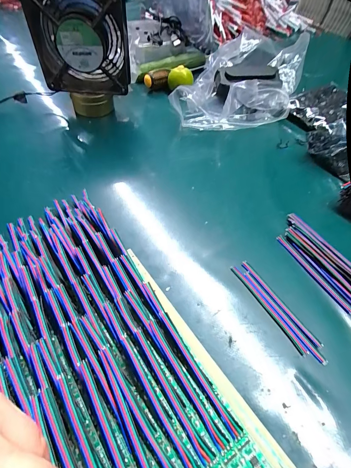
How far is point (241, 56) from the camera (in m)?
0.428
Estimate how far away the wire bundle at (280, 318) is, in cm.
24.8
